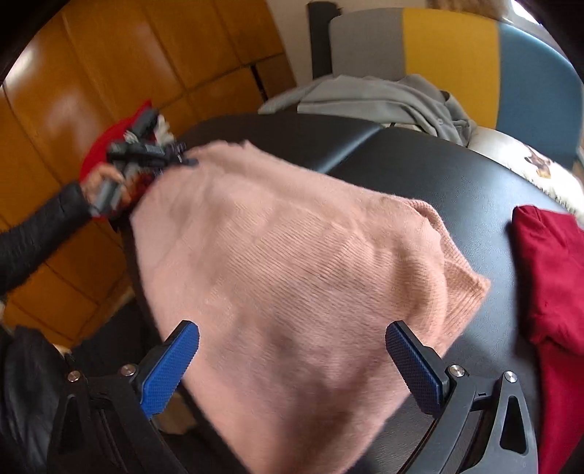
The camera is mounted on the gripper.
What distance separates the grey garment located at (x=383, y=98) from the camera? Report lengths in inches. If something is missing from the image, reply "unknown".
Answer: 22 inches
